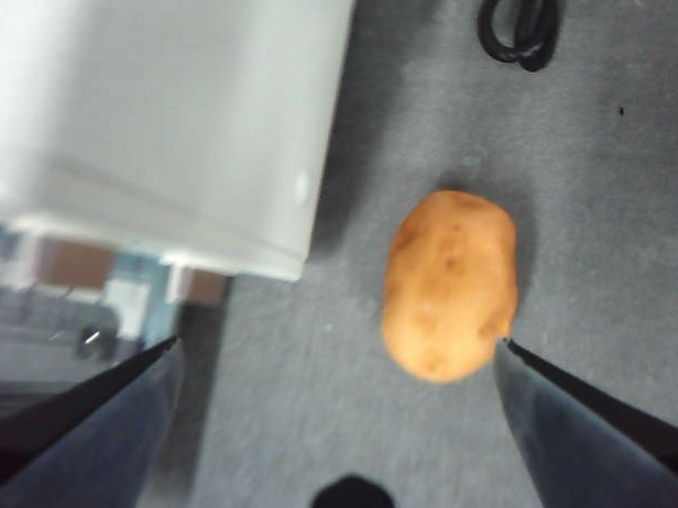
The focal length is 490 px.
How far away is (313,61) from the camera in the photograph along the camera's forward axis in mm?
244

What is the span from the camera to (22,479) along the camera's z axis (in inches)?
2.83

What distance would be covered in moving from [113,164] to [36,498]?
0.083 meters

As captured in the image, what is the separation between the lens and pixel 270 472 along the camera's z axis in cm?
29.0

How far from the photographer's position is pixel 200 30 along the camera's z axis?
158 mm

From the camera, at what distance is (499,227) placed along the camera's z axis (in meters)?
0.227

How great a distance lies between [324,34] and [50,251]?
0.171 m

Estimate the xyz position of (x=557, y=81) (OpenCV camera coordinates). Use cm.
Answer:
(12.3, -9.7, 27.9)

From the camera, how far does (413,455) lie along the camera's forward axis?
10.61 inches

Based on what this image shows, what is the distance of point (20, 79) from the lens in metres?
0.109

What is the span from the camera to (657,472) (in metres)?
0.076

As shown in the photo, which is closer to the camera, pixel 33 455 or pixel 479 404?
pixel 33 455

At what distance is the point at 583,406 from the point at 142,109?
0.426 ft

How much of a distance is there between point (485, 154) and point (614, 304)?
0.105 metres

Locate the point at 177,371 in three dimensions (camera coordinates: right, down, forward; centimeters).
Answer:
(-3.9, 2.8, 12.1)

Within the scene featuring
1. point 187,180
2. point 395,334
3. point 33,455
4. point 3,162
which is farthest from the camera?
point 395,334

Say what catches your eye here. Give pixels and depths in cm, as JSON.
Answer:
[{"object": "potato", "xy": [450, 286], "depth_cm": 22.5}]

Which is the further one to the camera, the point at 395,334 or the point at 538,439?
the point at 395,334
